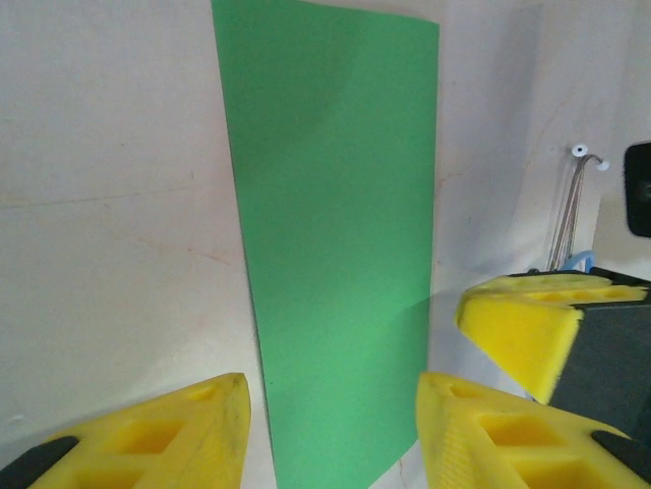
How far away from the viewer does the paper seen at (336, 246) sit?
140 mm

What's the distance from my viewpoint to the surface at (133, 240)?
89 mm

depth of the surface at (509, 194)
256 mm

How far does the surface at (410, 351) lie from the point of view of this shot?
195 mm

